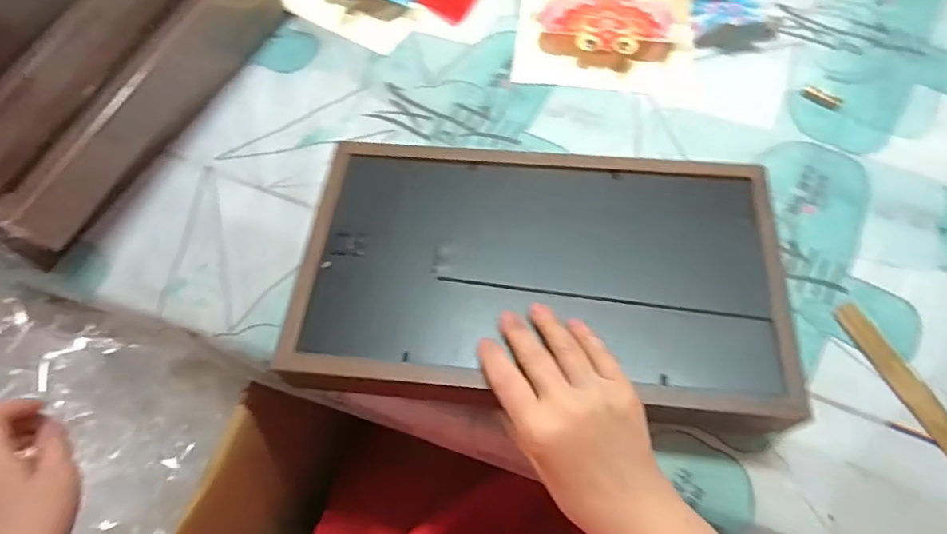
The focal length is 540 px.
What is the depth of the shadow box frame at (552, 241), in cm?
41.3
